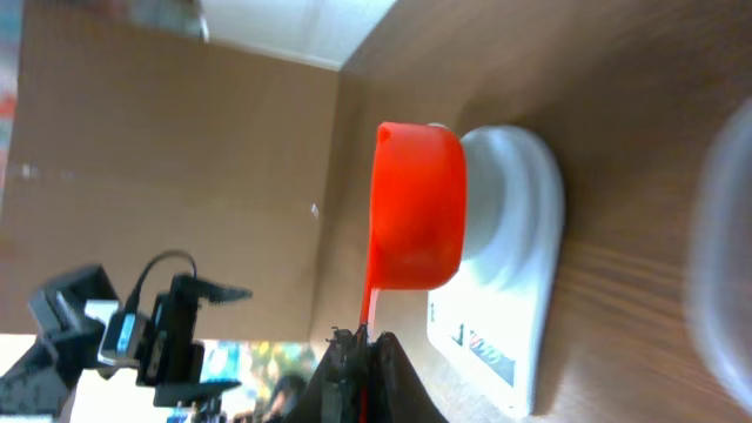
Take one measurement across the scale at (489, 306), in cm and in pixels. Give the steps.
Real span ≈ 22.2 cm
Edge pixels: (475, 384), (517, 128)
Apparent span = √((517 - 475)² + (384 - 128)²) = 259 px
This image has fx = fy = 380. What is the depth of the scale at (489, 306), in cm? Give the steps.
Distance from the camera = focal length · real span / apparent span = 380 · 22.2 / 259 = 32.6 cm
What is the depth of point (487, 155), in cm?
29.0
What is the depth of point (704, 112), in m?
0.200
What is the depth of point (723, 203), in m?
0.188
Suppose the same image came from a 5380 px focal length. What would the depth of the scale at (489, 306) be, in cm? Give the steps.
Distance from the camera = focal length · real span / apparent span = 5380 · 22.2 / 259 = 461.1 cm
